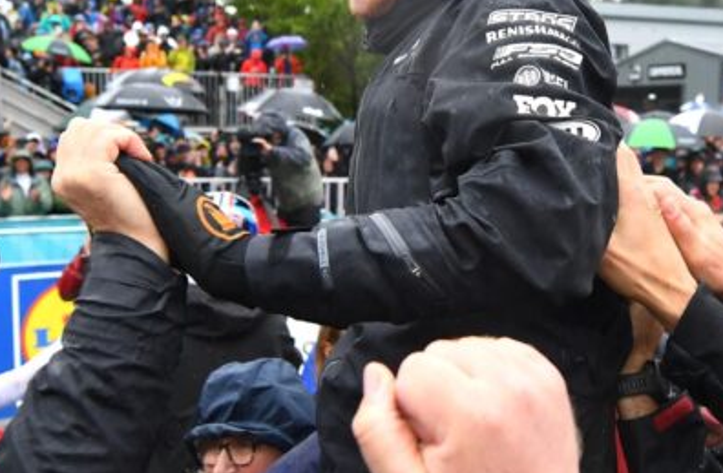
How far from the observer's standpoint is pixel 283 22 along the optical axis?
3299cm

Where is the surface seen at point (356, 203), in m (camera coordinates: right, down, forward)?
(-0.01, -0.06, 2.05)

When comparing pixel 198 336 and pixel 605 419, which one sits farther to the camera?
pixel 198 336

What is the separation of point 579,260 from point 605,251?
0.48 ft

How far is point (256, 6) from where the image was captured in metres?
34.6

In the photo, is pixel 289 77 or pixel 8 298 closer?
pixel 8 298

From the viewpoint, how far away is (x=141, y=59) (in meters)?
23.7

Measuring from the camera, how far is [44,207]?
39.4 ft

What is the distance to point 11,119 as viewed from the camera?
2075 cm

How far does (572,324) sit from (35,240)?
24.2 ft

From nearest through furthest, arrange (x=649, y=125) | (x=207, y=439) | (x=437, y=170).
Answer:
(x=437, y=170)
(x=207, y=439)
(x=649, y=125)

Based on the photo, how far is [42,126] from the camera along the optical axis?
69.8ft

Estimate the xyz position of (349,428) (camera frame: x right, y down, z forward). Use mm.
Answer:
(-20, 332, 1871)

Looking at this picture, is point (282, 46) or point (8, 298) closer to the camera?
point (8, 298)

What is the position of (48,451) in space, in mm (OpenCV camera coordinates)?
(-403, 277, 1398)

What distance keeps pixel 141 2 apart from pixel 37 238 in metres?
26.2

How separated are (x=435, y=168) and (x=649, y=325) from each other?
51 cm

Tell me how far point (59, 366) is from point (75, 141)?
35 centimetres

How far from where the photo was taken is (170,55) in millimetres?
24412

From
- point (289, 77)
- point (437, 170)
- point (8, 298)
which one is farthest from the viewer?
point (289, 77)

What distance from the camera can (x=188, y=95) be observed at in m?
16.8

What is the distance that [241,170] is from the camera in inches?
279

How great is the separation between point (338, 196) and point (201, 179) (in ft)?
5.72
